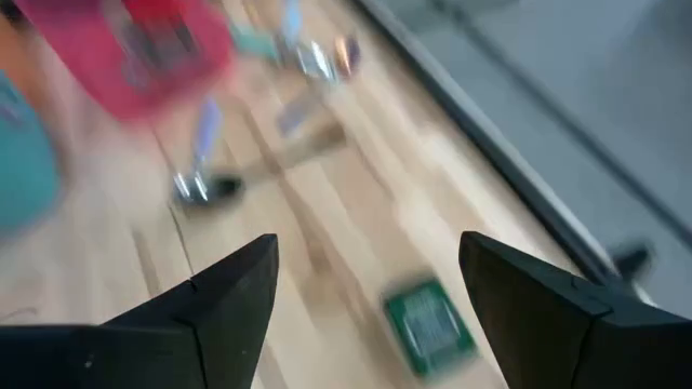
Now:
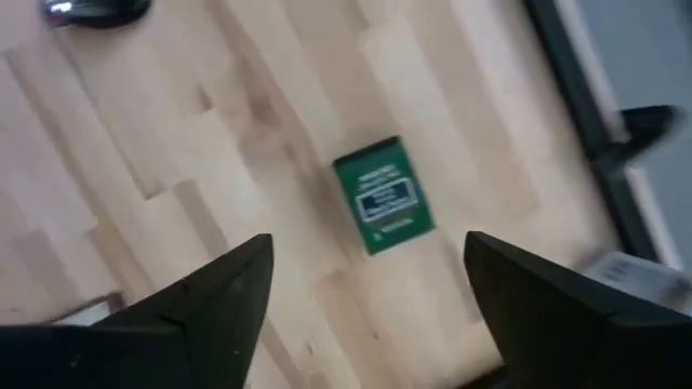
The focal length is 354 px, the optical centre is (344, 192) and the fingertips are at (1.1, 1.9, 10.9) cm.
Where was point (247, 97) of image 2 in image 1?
[308, 255]
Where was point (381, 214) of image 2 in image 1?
[427, 339]
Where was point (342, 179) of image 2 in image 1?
[390, 313]
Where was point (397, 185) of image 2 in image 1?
[438, 312]
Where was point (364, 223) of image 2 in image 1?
[413, 347]
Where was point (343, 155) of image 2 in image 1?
[388, 297]
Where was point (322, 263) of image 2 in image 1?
out of view
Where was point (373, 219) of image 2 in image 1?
[421, 344]
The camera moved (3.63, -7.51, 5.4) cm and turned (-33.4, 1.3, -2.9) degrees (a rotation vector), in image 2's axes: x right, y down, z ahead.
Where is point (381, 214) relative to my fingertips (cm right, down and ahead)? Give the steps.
Match in image 1: (427, 339)
Lens distortion: small
Without the rotation = (427, 339) rotated by (33.4, -1.3, 2.9) degrees = (412, 128)
Parallax in y = 128 - 214 = -86 px
Pixels from centre = 128 - 192 = -64 px
Depth = (focal length * move down - pixels from centre * move ahead) / parallax = (354 * (-7.51) - (-64) * 5.4) / (-86) = (-2658.54 - (-345.6)) / (-86) = -2312.94 / (-86) = 26.9 cm
Right of the camera = (x - centre x) * depth / focal length = (381 - 344) * 26.9 / 354 = 2.8 cm
Down from the camera = (y - centre y) * depth / focal length = (214 - 192) * 26.9 / 354 = 1.7 cm
Offset = (right, down, depth) - fingertips = (2.8, 1.7, 26.9) - (1.1, 1.9, 10.9) = (1.7, -0.2, 16.0) cm
If I closed now, would that point be between the fingertips? no
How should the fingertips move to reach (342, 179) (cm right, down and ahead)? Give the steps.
Match in image 1: (390, 313)
Lens distortion: small
Without the rotation = (390, 313) rotated by (33.4, -1.3, 2.9) degrees = (380, 102)
Parallax in y = 102 - 179 = -77 px
Pixels from centre = 102 - 192 = -90 px
Depth = (focal length * move down - pixels from centre * move ahead) / parallax = (354 * (-7.51) - (-90) * 5.4) / (-77) = (-2658.54 - (-486)) / (-77) = -2172.54 / (-77) = 28.2 cm
Right of the camera = (x - centre x) * depth / focal length = (342 - 344) * 28.2 / 354 = -0.2 cm
Down from the camera = (y - centre y) * depth / focal length = (179 - 192) * 28.2 / 354 = -1.0 cm
Offset = (right, down, depth) - fingertips = (-0.2, -1.0, 28.2) - (1.1, 1.9, 10.9) = (-1.3, -2.9, 17.3) cm
If I closed now, would that point be between the fingertips? no
